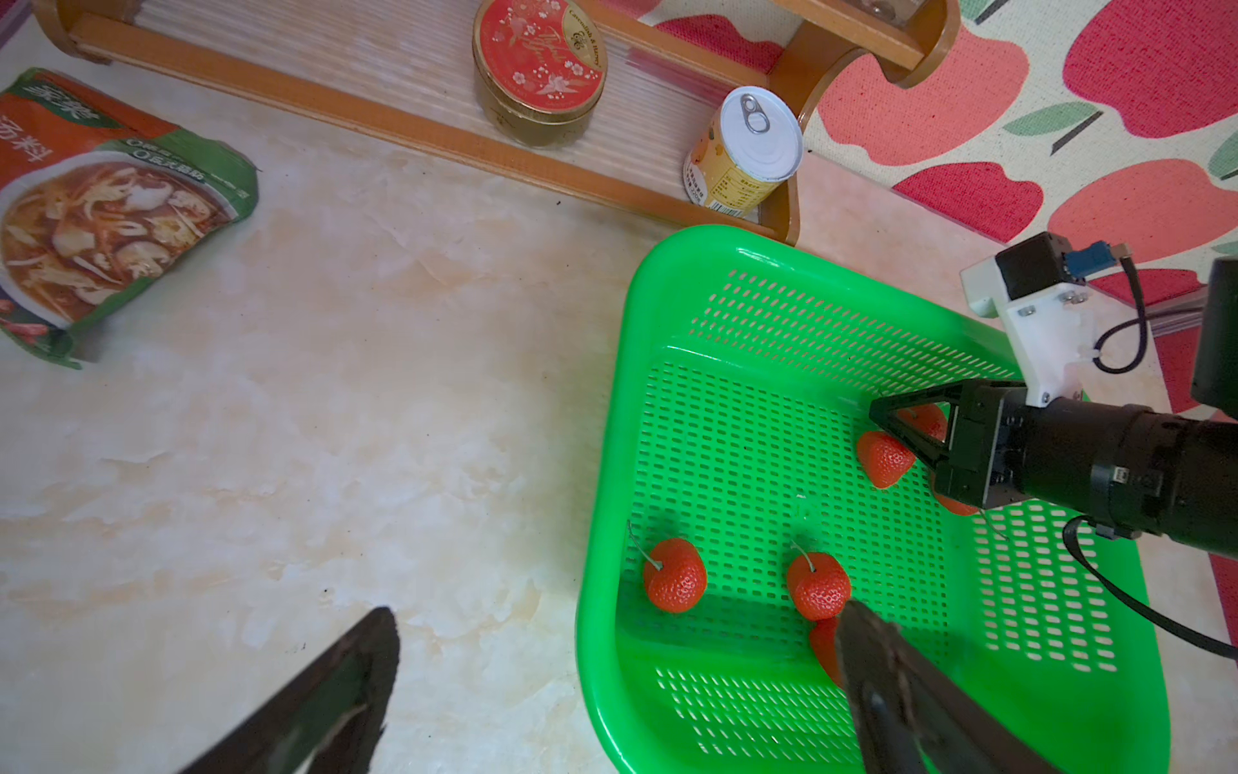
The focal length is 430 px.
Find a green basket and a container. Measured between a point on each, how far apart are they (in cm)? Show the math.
Green basket: pixel (763, 345), depth ~ 32.3 cm
Container: pixel (539, 52), depth ~ 31.3 cm
Difference in the image plane ~ 25.8 cm
Depth difference = 32.3 - 31.3 = 1.0 cm
Total distance = sqrt(difference in the image plane**2 + depth difference**2) = sqrt(25.8**2 + 1.0**2) = 25.8 cm
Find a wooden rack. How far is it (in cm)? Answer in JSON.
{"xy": [165, 28], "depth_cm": 28.2}
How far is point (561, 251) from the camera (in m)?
0.329
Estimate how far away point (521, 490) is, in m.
0.274
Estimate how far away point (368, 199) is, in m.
0.294
